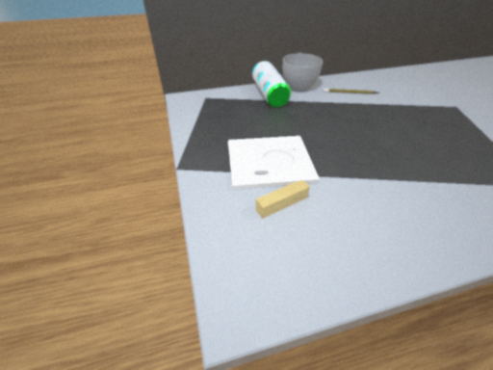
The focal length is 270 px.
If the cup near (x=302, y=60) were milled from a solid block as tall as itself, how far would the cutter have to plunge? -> 6 cm
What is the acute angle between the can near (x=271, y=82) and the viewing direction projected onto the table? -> 12°
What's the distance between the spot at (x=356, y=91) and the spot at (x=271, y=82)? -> 22 cm
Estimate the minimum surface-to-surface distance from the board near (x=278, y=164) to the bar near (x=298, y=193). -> 1 cm
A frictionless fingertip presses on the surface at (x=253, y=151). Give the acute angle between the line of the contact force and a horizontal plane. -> 90°
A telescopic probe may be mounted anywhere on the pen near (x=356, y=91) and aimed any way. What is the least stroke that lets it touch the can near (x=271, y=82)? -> 10 cm
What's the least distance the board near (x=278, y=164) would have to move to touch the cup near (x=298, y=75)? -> 19 cm
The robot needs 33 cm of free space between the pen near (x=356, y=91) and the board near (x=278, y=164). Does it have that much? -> no
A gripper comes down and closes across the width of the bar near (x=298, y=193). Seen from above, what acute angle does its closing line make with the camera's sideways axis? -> 60°
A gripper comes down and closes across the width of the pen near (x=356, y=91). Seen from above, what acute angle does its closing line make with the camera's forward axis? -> 6°
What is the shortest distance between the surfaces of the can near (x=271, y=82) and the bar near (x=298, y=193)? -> 25 cm
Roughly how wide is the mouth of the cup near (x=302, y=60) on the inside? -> 9 cm
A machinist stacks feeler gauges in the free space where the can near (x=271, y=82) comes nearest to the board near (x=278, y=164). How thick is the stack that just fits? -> 12 cm
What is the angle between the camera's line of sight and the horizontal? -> 43°
